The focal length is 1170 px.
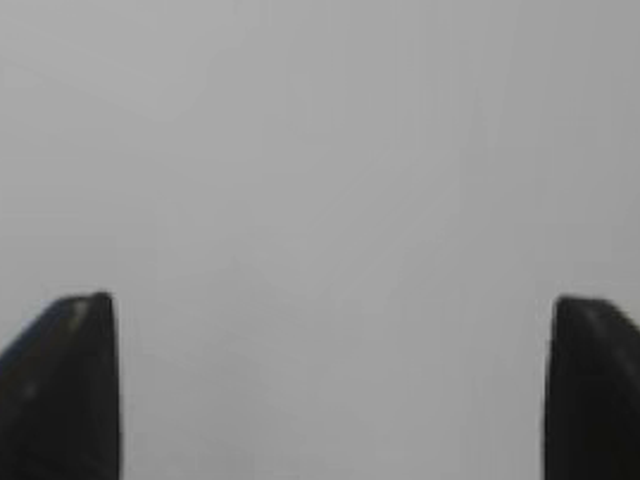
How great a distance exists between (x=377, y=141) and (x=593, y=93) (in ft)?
0.331

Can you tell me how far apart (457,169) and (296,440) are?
13.7 cm

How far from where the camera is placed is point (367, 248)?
1.472 feet

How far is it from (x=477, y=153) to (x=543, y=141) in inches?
1.16

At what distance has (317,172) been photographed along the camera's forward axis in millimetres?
471

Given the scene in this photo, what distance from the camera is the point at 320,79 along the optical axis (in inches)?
19.78

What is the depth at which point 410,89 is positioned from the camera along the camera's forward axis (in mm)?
503

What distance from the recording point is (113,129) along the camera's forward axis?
0.478 meters

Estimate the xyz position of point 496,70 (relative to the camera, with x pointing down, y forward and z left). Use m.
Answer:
(-0.075, 0.513, -0.078)

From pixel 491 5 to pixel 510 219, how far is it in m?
0.128

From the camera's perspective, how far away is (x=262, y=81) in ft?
1.638

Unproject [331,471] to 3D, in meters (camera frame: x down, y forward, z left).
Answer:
(0.073, 0.392, -0.004)

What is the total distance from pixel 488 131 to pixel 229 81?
0.369 feet

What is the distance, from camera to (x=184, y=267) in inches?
17.24

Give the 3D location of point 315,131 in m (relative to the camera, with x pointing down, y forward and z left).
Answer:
(-0.045, 0.484, 0.002)

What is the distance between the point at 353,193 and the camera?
46.5 centimetres

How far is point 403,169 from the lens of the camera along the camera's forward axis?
474mm

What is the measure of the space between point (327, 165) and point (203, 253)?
2.59 inches
